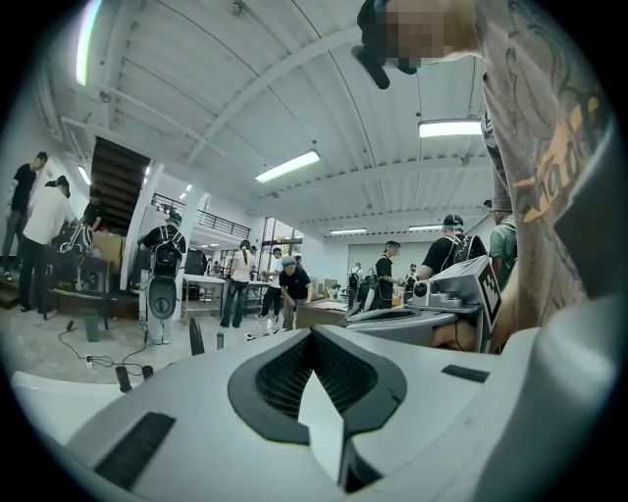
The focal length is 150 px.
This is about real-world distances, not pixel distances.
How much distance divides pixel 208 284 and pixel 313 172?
278.2 centimetres

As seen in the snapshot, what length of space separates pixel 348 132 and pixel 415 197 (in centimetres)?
218.0

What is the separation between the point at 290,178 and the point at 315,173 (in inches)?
20.56

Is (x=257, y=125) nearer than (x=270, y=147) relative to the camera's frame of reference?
Yes

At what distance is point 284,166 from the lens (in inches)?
75.84

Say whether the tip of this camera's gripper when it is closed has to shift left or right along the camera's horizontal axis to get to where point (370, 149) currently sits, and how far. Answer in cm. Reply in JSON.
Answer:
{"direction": "right", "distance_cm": 79.1}

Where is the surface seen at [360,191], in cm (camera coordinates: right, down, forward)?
(96.7, -124.6, 291.7)

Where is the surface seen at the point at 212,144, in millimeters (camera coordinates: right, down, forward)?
(-1432, -1495, 1568)

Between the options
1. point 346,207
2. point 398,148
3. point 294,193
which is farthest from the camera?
point 346,207

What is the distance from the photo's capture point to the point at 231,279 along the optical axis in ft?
7.598

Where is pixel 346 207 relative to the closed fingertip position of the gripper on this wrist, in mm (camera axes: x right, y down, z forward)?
(823, -1174, 3570)

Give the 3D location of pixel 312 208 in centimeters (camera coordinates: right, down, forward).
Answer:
(-5.4, -114.6, 389.6)

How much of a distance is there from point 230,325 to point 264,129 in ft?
10.416

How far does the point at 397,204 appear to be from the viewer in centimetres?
321.2

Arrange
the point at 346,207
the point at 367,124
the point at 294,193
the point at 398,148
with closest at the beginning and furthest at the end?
the point at 367,124 < the point at 398,148 < the point at 294,193 < the point at 346,207

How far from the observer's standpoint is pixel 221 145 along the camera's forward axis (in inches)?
71.79

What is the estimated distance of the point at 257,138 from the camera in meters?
1.755

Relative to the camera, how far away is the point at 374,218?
3871 mm

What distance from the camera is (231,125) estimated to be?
1.477m

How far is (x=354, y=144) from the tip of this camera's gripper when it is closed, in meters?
2.329

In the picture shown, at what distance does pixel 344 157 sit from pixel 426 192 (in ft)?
6.333

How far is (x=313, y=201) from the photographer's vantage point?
3544 millimetres

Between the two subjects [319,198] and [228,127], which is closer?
[228,127]

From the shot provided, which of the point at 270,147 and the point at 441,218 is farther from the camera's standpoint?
the point at 441,218

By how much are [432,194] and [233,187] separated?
14.294 feet

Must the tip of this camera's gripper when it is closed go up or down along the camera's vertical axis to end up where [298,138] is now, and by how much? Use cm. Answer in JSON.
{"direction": "up", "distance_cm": 161.2}

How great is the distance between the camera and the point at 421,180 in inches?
88.39
